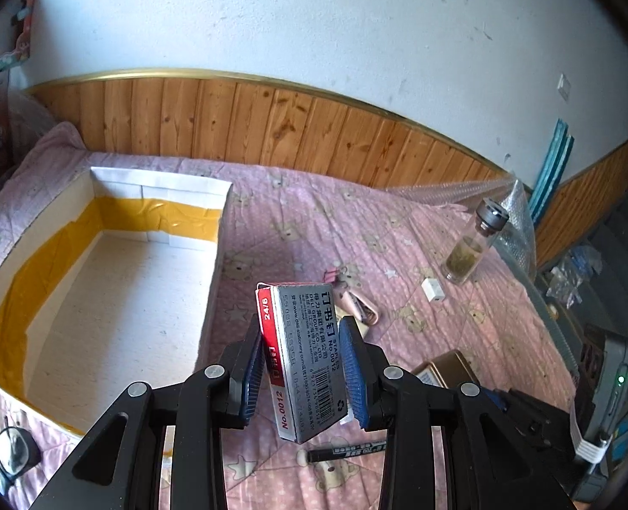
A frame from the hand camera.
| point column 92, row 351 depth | 0.201 meters. |
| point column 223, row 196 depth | 0.318 meters. |
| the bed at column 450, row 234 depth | 0.673 meters. |
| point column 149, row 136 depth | 0.526 meters. |
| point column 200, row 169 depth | 0.553 meters. |
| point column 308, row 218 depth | 0.521 meters. |
